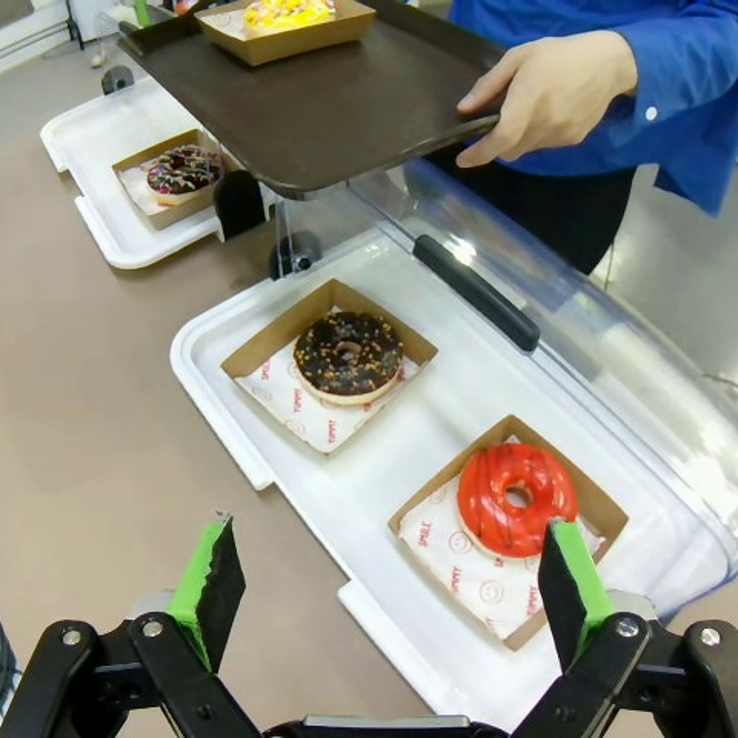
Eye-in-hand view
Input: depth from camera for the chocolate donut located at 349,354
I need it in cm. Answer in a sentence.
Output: Seen from the camera, the chocolate donut located at 349,354 lies at a depth of 47.7 cm.
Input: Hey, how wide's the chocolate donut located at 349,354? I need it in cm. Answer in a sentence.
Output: To fit around the chocolate donut located at 349,354, the fingers should spread 9.1 cm.
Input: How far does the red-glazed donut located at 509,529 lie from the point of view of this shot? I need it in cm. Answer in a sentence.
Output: The camera is separated from the red-glazed donut located at 509,529 by 38.6 cm.
